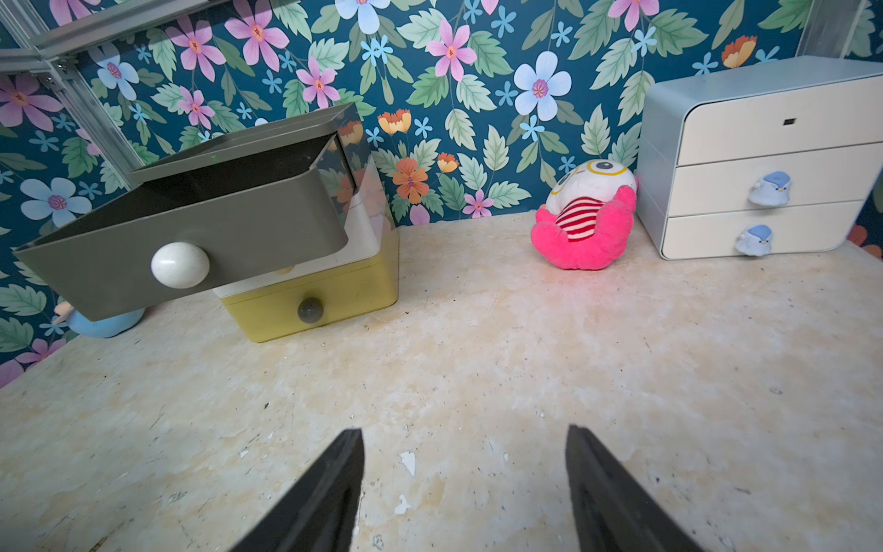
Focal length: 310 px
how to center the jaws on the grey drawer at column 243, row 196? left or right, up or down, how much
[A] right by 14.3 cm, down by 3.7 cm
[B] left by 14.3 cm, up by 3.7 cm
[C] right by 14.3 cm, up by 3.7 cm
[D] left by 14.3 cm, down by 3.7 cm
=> B
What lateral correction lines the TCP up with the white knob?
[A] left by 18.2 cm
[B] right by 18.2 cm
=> A
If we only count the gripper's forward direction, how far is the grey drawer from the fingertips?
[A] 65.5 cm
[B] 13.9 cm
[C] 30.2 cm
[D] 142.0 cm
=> B
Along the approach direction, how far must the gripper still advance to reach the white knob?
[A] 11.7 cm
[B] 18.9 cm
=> A
